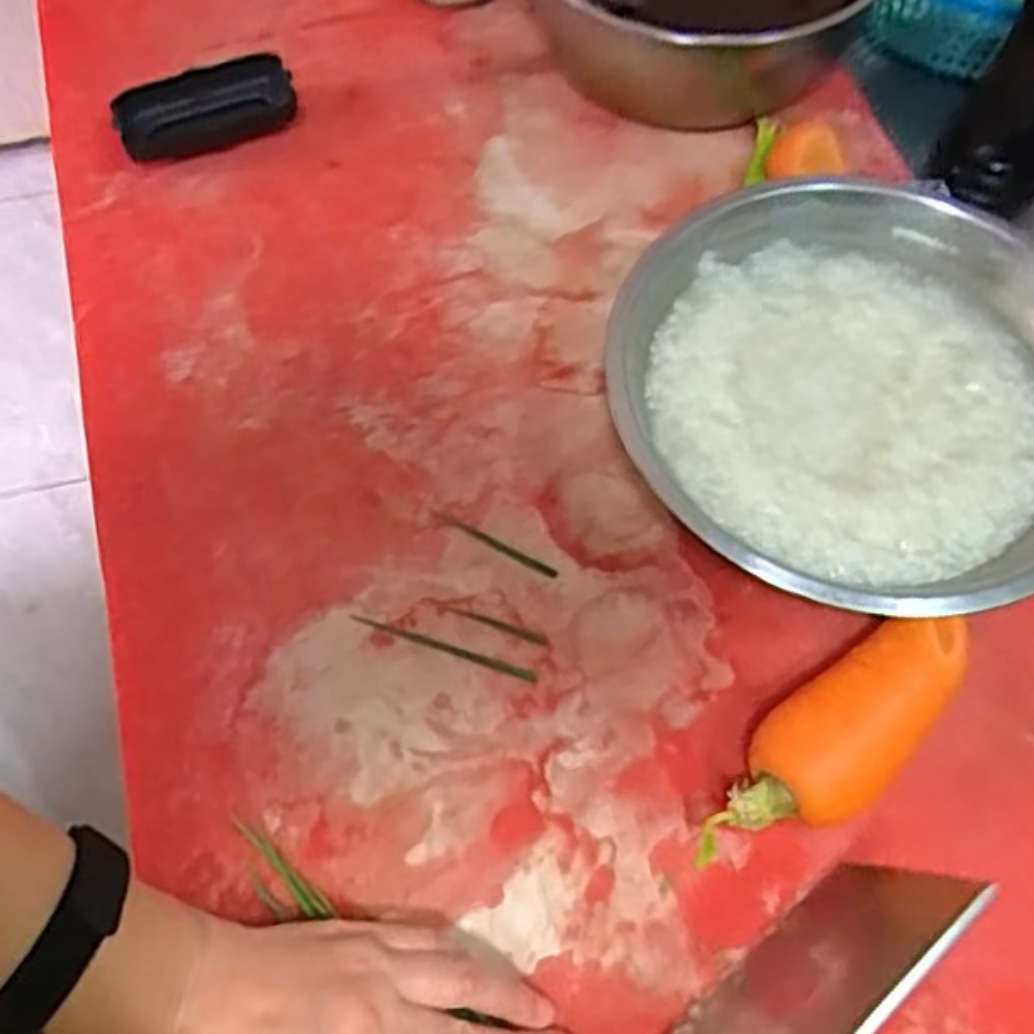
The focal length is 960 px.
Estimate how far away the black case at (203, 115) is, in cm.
60.1
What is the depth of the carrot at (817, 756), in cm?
41.6
